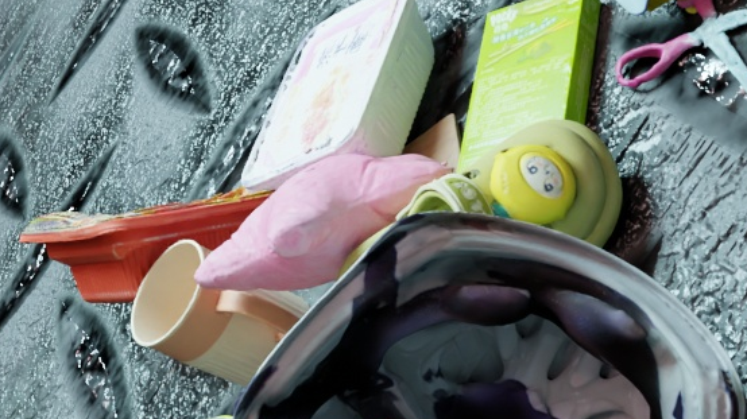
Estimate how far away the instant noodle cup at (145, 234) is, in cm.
99.6
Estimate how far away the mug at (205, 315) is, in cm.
89.7
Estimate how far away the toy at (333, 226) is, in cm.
82.5
